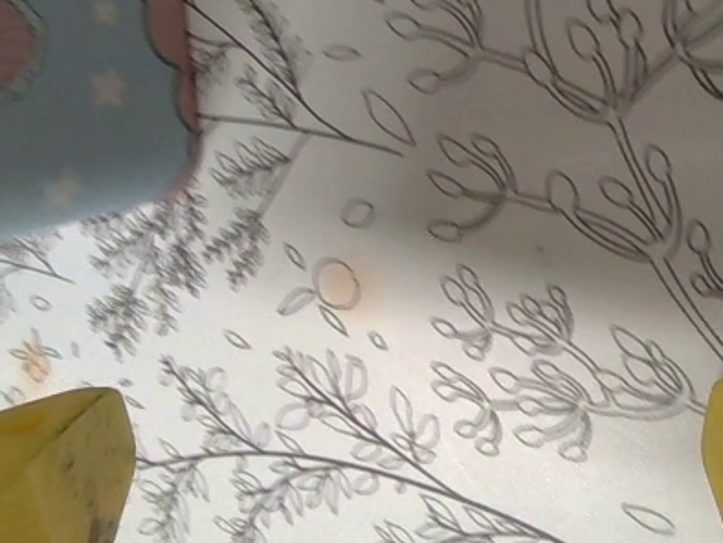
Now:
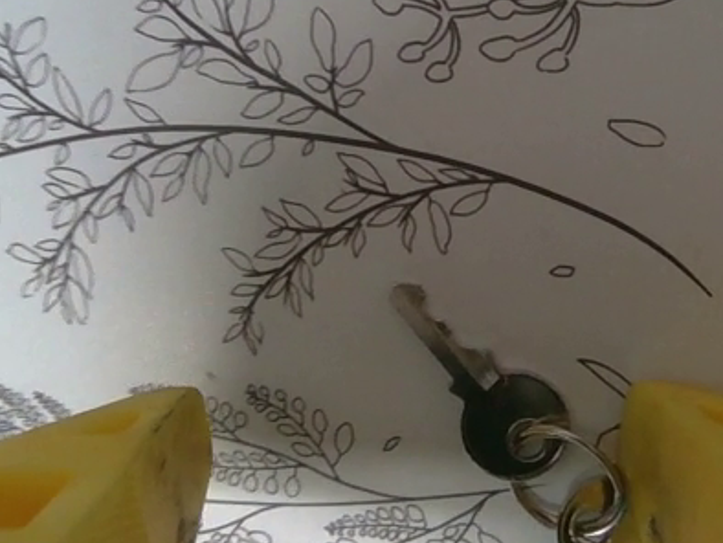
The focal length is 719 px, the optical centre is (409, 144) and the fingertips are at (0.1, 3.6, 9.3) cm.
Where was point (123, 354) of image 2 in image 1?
out of view
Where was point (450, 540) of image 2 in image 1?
out of view
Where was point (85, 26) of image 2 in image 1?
[247, 378]
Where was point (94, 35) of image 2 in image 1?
[253, 385]
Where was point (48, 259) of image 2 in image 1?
[240, 532]
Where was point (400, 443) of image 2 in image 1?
out of view
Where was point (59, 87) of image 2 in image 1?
[236, 416]
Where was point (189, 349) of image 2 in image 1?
out of view
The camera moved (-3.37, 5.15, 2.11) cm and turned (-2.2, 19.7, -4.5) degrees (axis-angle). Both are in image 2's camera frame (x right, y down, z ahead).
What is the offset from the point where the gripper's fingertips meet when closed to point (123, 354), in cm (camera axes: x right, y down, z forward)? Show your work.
Same point in image 1: out of view, so can't triangulate
Estimated depth ≈ 10.3 cm
Right of the camera = (x - centre x) · depth / focal length = (123 - 409) · 10.3 / 719 = -4.1 cm
Down from the camera = (y - centre y) · depth / focal length = (354 - 144) · 10.3 / 719 = 3.0 cm
Offset = (right, down, depth) - fingertips = (-4.1, 3.0, 10.3) - (0.1, 3.6, 9.3) = (-4.2, -0.6, 1.0) cm
Between the fingers? maybe
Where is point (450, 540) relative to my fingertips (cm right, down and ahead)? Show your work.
Same point in image 1: out of view, so can't triangulate
Estimated depth ≈ 9.8 cm
Right of the camera = (x - centre x) · depth / focal length = (450 - 409) · 9.8 / 719 = 0.6 cm
Down from the camera = (y - centre y) · depth / focal length = (540 - 144) · 9.8 / 719 = 5.4 cm
Offset = (right, down, depth) - fingertips = (0.6, 5.4, 9.8) - (0.1, 3.6, 9.3) = (0.5, 1.8, 0.5) cm
Between the fingers? no
